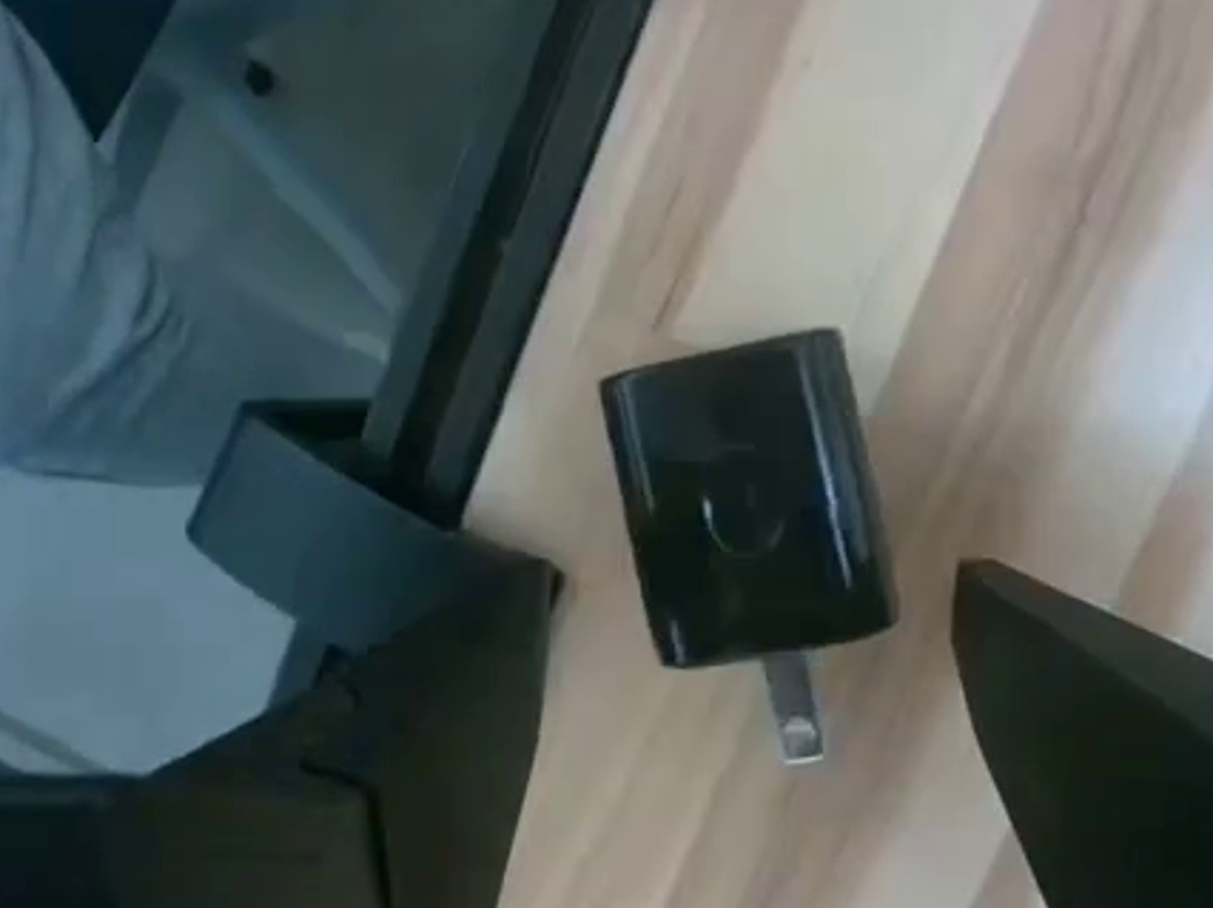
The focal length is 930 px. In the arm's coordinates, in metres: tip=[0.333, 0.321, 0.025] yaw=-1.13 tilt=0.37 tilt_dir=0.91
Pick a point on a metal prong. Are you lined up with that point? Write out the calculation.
Metal prong: at (795, 710)
Going straight down, the gripper lands at: (759, 587)
Offset right in the image ≈ 0.005 m
Offset up in the image ≈ -0.020 m
Image right, in the arm's axes = (cos(yaw), sin(yaw)) = (cos(-1.13), sin(-1.13)) = (0.427, -0.904)
Image up, in the arm's axes = (-sin(yaw), cos(yaw)) = (0.904, 0.427)
Move = offset right × image right + offset up × image up = 0.005 × (0.427, -0.904) + (-0.020) × (0.904, 0.427) = (-0.016, -0.013) m
Target = tip + move = (0.333, 0.321) + (-0.016, -0.013) = (0.317, 0.308) m
Length of the move = √((-0.016)² + (-0.013)²) = 0.021 m
Lined up (within 0.02 m)? 0.021 ≥ 0.02, so no
